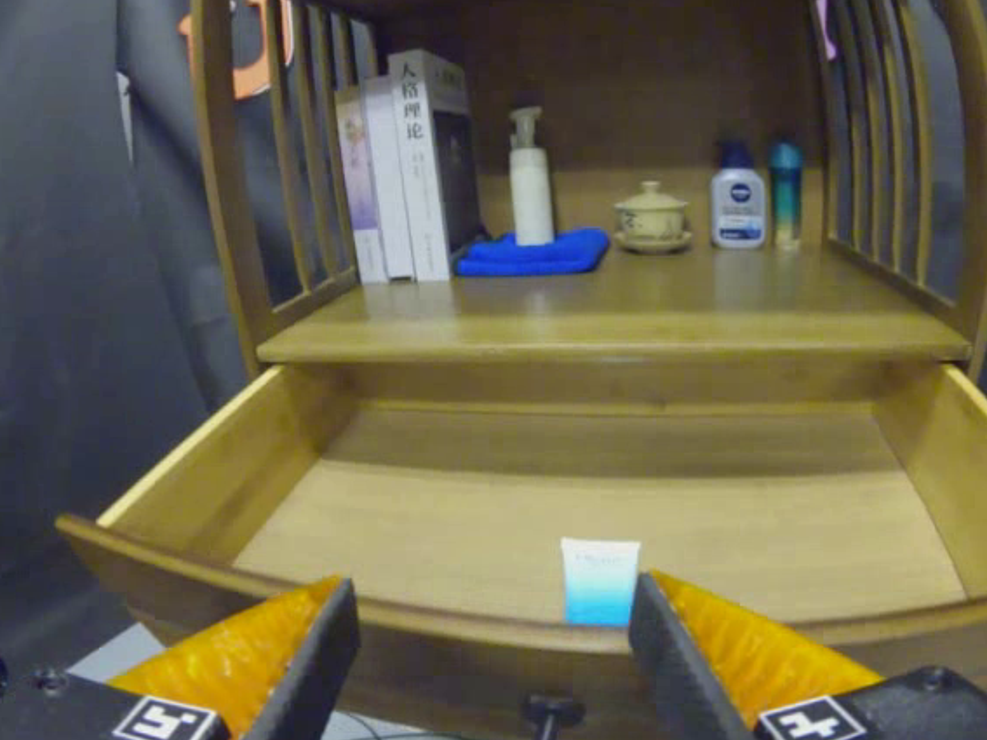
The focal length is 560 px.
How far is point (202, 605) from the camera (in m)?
0.188
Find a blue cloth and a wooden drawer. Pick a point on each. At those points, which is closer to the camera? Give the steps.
Blue cloth: at (570, 253), depth ≈ 54.0 cm
Wooden drawer: at (825, 483), depth ≈ 34.9 cm
Compare the depths: 34.9 < 54.0
Closer: wooden drawer
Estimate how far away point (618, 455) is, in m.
0.423
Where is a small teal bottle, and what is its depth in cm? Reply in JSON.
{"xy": [787, 161], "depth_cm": 53.5}
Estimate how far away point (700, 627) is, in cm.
11.1
